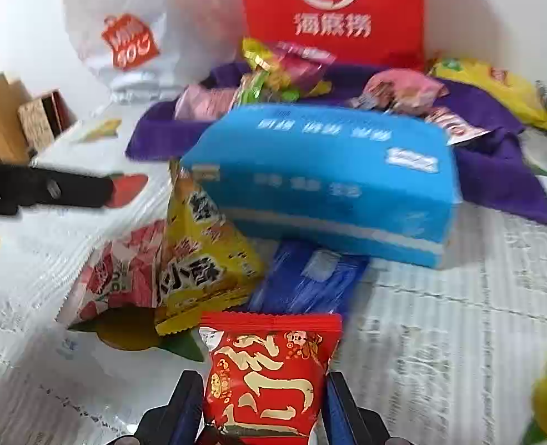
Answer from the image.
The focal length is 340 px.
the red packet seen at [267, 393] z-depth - 3.7 inches
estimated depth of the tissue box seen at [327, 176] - 6.7 inches
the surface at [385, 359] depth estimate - 5.8 inches
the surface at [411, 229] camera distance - 6.7 inches
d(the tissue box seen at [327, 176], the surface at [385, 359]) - 3.7 inches
